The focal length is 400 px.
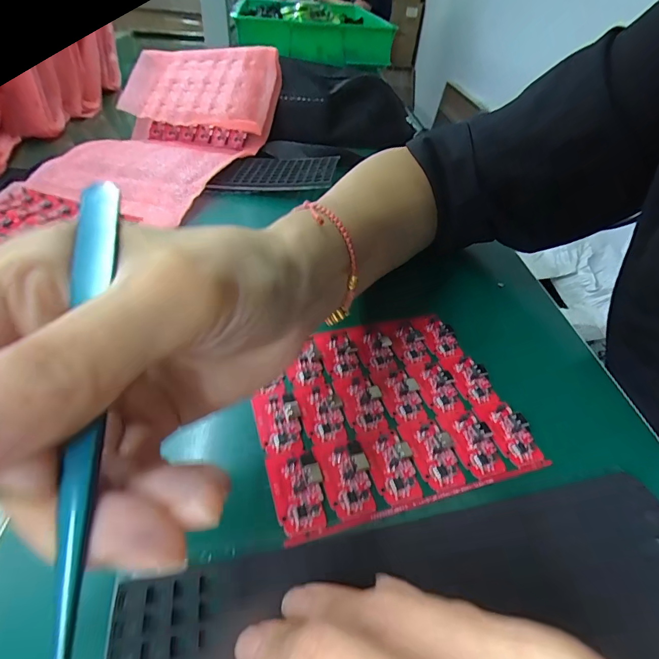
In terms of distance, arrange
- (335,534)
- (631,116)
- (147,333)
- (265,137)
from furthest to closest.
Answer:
1. (265,137)
2. (631,116)
3. (335,534)
4. (147,333)

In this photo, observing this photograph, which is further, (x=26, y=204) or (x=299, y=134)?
(x=299, y=134)

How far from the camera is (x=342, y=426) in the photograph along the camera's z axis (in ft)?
0.66

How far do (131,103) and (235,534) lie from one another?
478 mm

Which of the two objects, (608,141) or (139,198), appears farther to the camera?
(139,198)

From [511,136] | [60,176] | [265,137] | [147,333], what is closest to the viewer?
[147,333]

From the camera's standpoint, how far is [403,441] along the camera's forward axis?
0.19 metres

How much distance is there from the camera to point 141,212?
1.133 feet

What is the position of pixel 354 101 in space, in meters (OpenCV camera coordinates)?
(0.031, -0.285, 0.501)

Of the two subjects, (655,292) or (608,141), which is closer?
(655,292)

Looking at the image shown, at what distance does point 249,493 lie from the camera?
0.575 ft

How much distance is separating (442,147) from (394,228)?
0.06 metres

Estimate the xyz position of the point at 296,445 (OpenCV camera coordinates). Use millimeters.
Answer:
(-16, 55, 190)

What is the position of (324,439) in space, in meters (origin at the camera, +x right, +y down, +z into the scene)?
(-0.003, 0.053, 0.194)

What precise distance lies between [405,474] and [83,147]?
1.457 ft

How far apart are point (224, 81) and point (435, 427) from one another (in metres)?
0.46

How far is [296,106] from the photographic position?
494 millimetres

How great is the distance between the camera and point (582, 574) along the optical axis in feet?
0.50

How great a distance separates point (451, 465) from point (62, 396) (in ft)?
0.54

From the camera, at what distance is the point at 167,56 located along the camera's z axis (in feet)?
1.57

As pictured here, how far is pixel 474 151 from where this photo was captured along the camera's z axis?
260 millimetres

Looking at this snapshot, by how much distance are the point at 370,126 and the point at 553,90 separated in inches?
12.44

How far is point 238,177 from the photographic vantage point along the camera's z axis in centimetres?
39.6
